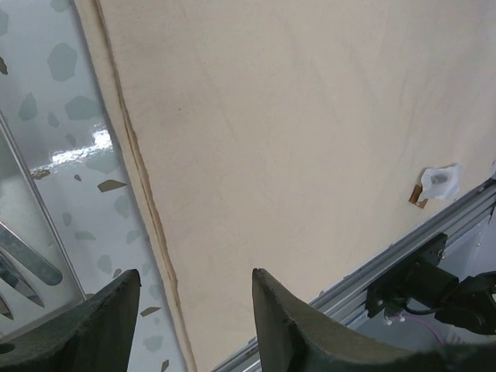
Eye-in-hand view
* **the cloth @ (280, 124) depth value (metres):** 0.283
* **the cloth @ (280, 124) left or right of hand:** right
